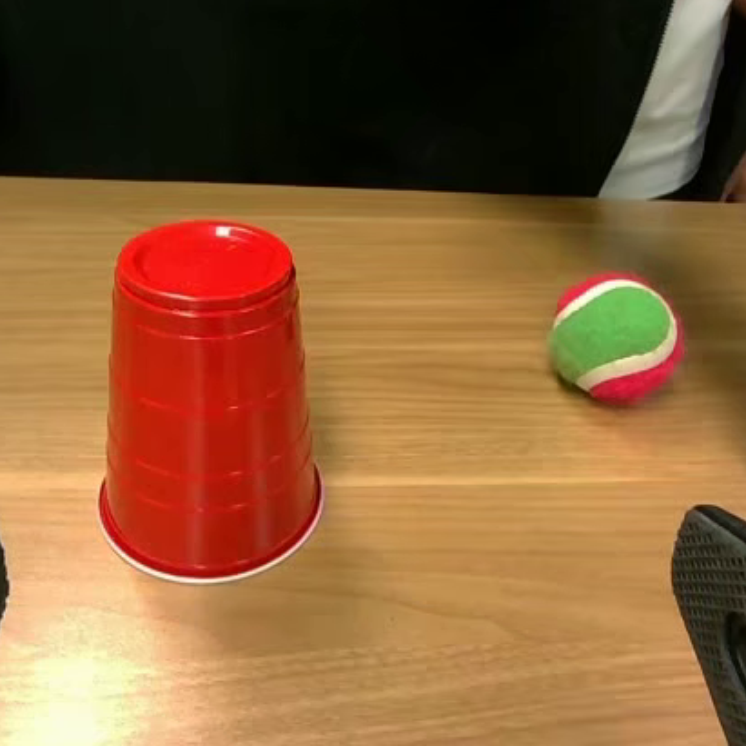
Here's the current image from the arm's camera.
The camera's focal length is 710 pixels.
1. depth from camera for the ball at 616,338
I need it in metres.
Around 0.350 metres.
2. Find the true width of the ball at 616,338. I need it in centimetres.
It's about 6.4 centimetres across.
